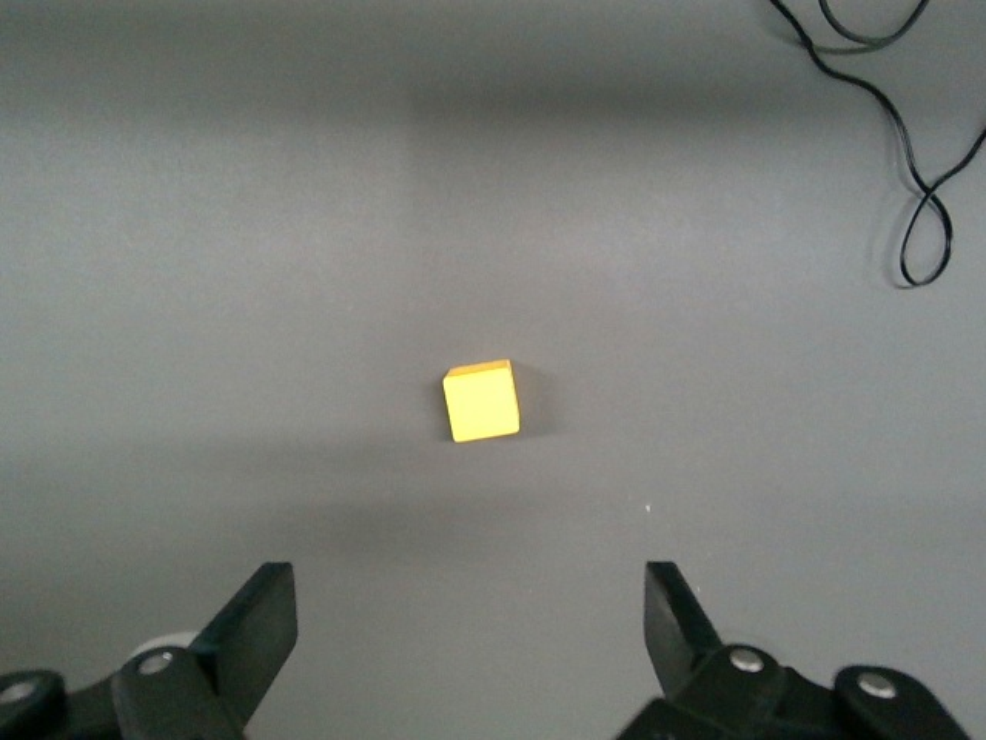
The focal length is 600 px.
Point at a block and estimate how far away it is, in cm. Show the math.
Position in the image: (481, 393)
Opposite edges: (448, 406), (515, 395)
Size in the image = √((515 − 448)² + (406 − 395)²) = 68 px
True size ≈ 5.0 cm
Depth = focal length × true size / size in the image = 600 × 5.0 / 68 = 44.1 cm
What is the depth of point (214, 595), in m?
0.528
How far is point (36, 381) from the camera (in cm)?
50.5
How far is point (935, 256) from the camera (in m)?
0.467
